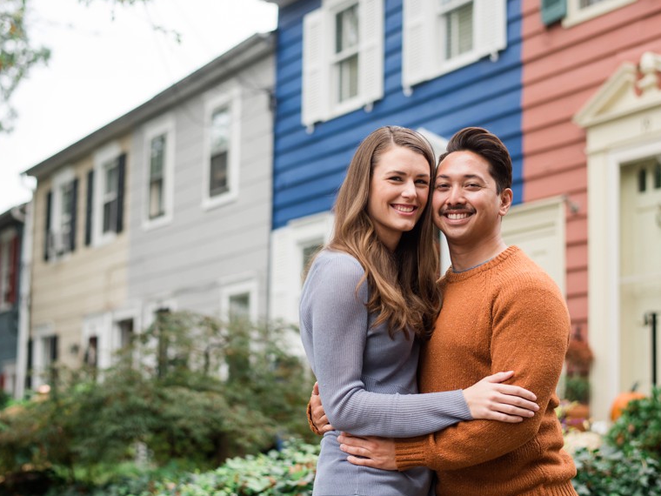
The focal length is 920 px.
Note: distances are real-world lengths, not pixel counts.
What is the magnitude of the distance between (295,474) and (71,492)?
3020 millimetres

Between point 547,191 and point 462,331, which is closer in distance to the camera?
point 462,331

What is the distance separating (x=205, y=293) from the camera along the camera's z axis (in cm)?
1417

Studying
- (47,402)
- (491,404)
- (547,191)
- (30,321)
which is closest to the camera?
(491,404)

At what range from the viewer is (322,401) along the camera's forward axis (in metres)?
2.56

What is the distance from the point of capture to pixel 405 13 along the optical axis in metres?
10.9

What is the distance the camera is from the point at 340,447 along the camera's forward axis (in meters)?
2.56

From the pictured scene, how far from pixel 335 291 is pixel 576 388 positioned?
620 cm

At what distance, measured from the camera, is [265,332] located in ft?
28.2

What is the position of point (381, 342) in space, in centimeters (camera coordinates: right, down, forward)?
(14, 26, 257)

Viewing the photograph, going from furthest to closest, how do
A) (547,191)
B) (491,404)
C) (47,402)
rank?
1. (547,191)
2. (47,402)
3. (491,404)

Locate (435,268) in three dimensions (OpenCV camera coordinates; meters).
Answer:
(0.31, 0.06, 2.76)

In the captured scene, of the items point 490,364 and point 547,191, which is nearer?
point 490,364

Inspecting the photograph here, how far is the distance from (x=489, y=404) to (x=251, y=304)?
35.6ft

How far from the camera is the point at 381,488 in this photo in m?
2.46

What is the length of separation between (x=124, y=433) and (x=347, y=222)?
4.88 meters

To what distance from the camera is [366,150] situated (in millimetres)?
2727

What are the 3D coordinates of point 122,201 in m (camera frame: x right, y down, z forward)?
(-3.76, -0.84, 16.65)

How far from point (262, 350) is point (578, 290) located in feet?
9.79

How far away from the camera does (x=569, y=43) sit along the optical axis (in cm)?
891

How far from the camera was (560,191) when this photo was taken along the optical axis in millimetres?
8862

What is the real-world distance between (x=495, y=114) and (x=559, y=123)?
853 millimetres

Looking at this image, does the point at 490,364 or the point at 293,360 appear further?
the point at 293,360
